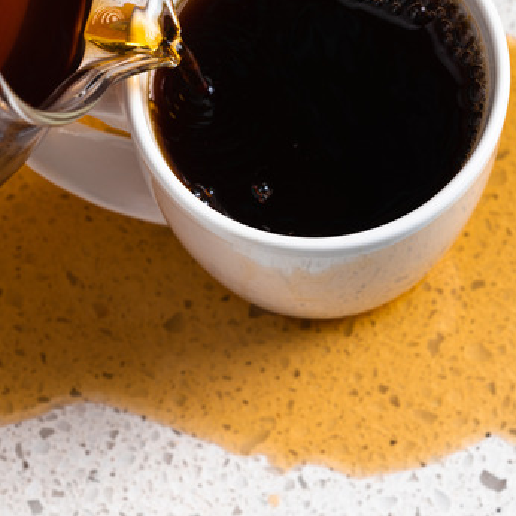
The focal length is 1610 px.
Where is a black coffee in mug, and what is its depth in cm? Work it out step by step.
Position in the image: (321, 84)
Endpoints: (157, 134), (479, 39)
Span in pixels = √((479 - 157)² + (134 - 39)²) = 336 px
Actual span ≈ 8.1 cm
Distance = focal length × actual span / span in pixels = 1610 × 8.1 / 336 = 38.8 cm
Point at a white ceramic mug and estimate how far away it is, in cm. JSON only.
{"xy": [333, 255], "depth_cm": 35.0}
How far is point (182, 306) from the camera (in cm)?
43.3
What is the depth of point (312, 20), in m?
0.394
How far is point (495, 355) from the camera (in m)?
0.430
